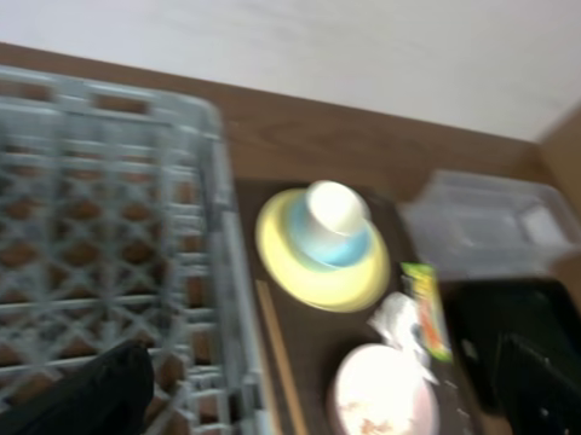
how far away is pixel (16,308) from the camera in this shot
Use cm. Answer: Approximately 36.5 cm.
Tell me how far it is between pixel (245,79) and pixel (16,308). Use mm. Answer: Roughly 464 mm.
